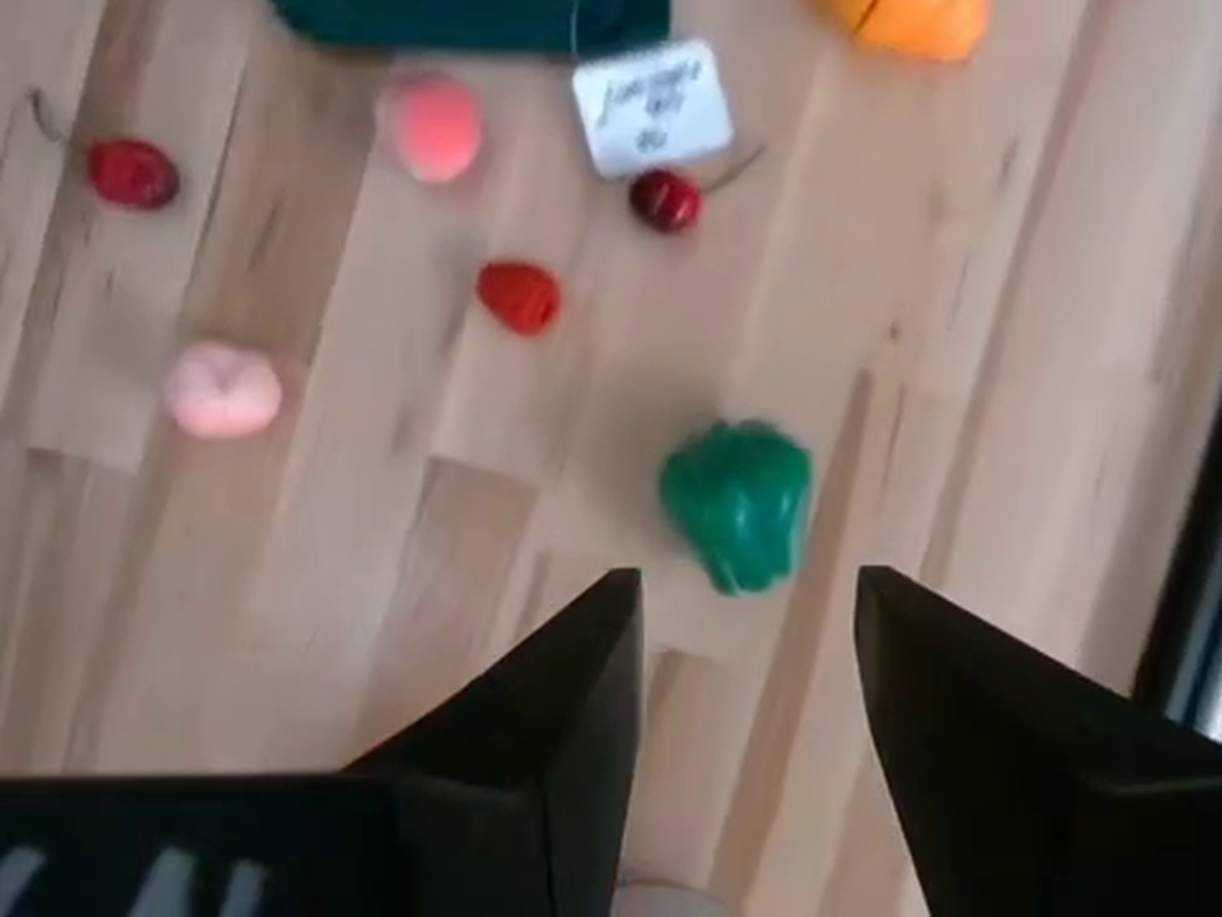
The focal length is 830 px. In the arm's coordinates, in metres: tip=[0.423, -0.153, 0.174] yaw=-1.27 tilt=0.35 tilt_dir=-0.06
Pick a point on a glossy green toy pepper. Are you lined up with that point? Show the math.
Glossy green toy pepper: pixel (737, 475)
Spot straight below the gripper: (648, 496)
Gap right in the image: about 0.023 m
Gap up in the image: about 0.010 m
Image right, in the arm's axes = (cos(yaw), sin(yaw)) = (cos(-1.27), sin(-1.27)) = (0.296, -0.955)
Image up, in the arm's axes = (-sin(yaw), cos(yaw)) = (0.955, 0.296)
Move = gap right * image right + gap up * image up = 0.023 * (0.296, -0.955) + 0.010 * (0.955, 0.296) = (0.016, -0.019) m
New position = tip + move = (0.423, -0.153) + (0.016, -0.019) = (0.439, -0.172) m
Distance to move = sqrt(0.016^2 + (-0.019)^2) = 0.025 m
Lined up (within 0.02 m)? 0.025 >= 0.02, so no
